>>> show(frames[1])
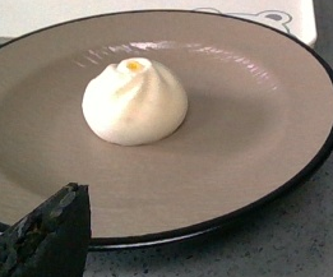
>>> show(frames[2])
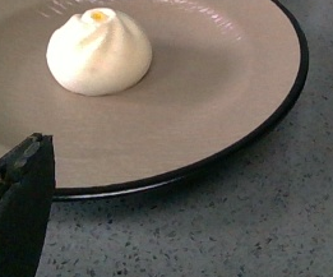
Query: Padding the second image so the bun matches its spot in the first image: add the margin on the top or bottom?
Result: Top
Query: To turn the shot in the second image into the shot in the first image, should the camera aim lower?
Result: No
